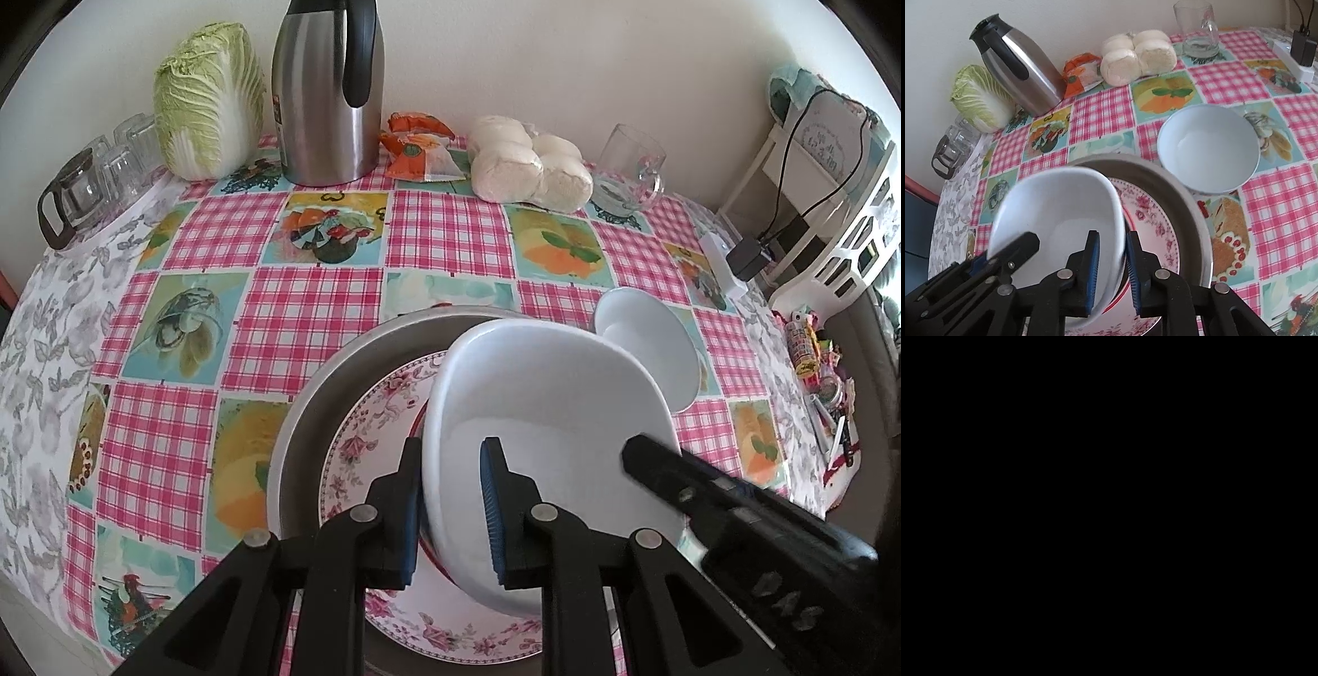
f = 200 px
Input: The spot at pixel (1041, 262) and the round white bowl at (1207, 151): which of them is farther from the lens? Use a full sentence.
Output: Of the spot at pixel (1041, 262) and the round white bowl at (1207, 151), the more remote from the camera is the round white bowl at (1207, 151).
Input: The spot at pixel (995, 277) and the spot at pixel (1145, 230): which of them is farther from the lens? Use a full sentence.
Output: Of the spot at pixel (995, 277) and the spot at pixel (1145, 230), the more remote from the camera is the spot at pixel (1145, 230).
Input: The spot at pixel (1256, 167) and the spot at pixel (1042, 299): which of them is farther from the lens? Use a full sentence.
Output: Of the spot at pixel (1256, 167) and the spot at pixel (1042, 299), the more remote from the camera is the spot at pixel (1256, 167).
Input: The spot at pixel (999, 115) and the spot at pixel (1218, 191): which of them is farther from the lens? Use a full sentence.
Output: Of the spot at pixel (999, 115) and the spot at pixel (1218, 191), the more remote from the camera is the spot at pixel (999, 115).
Input: Measure the straight-line distance from the round white bowl at (1207, 151) to the spot at pixel (1145, 230). Use a full sentence.
Output: The Euclidean distance from the round white bowl at (1207, 151) to the spot at pixel (1145, 230) measures 11.9 cm.
Input: Tell me the distance between the spot at pixel (999, 115) and the spot at pixel (1218, 191). Use a full sentence.
Output: A straight line from the spot at pixel (999, 115) to the spot at pixel (1218, 191) would be 51.8 cm long.
Input: Estimate how far the spot at pixel (995, 277) lies from the spot at pixel (1042, 299) in the physical scene. Use a full sentence.
Output: The 3D distance between the spot at pixel (1042, 299) and the spot at pixel (995, 277) comes to 4.3 cm.
